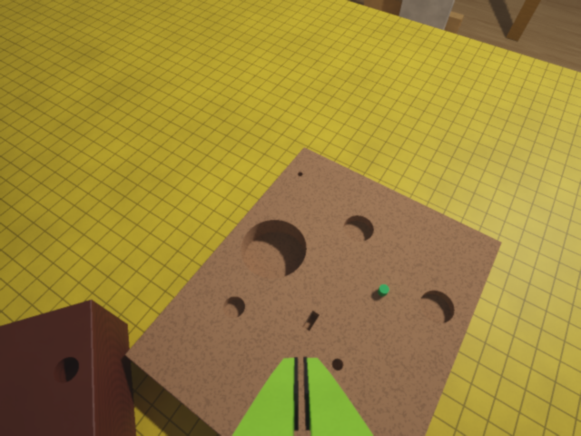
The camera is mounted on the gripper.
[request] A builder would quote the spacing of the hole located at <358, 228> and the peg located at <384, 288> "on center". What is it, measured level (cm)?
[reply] 5 centimetres.
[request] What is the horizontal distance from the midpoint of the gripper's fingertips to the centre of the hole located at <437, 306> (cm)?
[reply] 11 centimetres.
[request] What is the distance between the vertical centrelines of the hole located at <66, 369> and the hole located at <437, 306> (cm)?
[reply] 23 centimetres.
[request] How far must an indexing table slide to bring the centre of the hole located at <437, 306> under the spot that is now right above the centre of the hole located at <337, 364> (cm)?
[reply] 8 centimetres.
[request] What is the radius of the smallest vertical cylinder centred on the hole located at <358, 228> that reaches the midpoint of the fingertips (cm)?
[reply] 13 centimetres.
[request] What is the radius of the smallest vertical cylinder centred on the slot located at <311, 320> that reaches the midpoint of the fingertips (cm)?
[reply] 5 centimetres.
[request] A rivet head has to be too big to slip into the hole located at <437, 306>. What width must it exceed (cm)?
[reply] 2 centimetres.
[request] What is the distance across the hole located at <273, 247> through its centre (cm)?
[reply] 5 centimetres.
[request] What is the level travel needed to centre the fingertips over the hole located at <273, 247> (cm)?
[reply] 10 centimetres.
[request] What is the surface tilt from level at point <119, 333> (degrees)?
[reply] 90 deg.
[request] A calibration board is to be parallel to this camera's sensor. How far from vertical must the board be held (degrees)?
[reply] 58 deg.
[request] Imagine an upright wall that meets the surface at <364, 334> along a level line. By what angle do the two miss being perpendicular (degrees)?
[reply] 0 deg.
